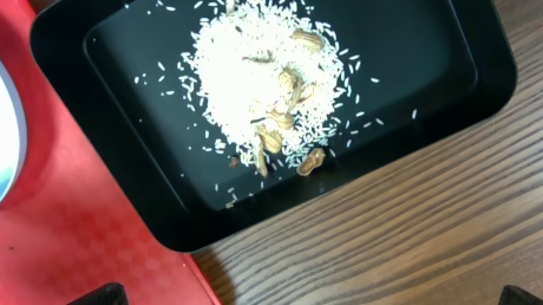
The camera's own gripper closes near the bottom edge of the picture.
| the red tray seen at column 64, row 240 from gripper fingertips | 12.7 in |
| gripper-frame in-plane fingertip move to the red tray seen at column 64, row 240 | left 8.5 in; down 5.1 in |
